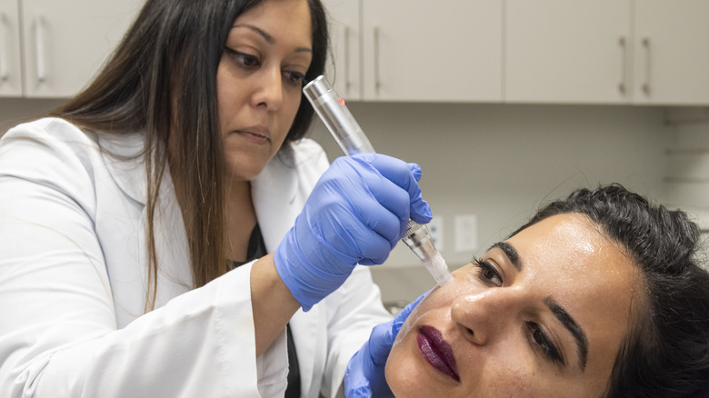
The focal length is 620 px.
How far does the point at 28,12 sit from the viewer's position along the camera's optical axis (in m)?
1.81

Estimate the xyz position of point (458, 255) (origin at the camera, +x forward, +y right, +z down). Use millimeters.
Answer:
(2637, 443, 242)

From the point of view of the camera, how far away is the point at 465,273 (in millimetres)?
1093

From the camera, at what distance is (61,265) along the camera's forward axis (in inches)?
39.6

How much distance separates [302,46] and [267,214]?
0.41 m

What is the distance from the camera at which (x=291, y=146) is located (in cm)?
163

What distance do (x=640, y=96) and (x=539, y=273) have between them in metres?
1.74

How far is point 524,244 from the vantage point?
1051mm

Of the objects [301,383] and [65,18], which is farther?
[65,18]

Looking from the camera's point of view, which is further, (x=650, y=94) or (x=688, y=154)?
(x=688, y=154)

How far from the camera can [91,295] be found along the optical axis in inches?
40.3

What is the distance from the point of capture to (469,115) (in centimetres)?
269

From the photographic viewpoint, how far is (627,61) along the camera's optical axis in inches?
95.3

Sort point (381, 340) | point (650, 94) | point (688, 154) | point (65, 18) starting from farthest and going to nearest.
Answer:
point (688, 154), point (650, 94), point (65, 18), point (381, 340)

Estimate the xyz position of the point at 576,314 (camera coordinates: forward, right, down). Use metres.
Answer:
(0.96, 0.35, 0.18)

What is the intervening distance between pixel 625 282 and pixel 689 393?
25cm

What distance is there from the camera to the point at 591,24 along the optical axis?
7.76 ft

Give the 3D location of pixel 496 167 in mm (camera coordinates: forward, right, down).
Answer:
(2740, 629, -139)

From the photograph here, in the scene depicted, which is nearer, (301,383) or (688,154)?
(301,383)

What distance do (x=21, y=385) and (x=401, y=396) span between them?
0.57m

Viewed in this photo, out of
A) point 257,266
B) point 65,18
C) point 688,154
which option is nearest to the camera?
point 257,266

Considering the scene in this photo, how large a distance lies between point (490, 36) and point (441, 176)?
645 mm

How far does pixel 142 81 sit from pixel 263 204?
1.31 ft
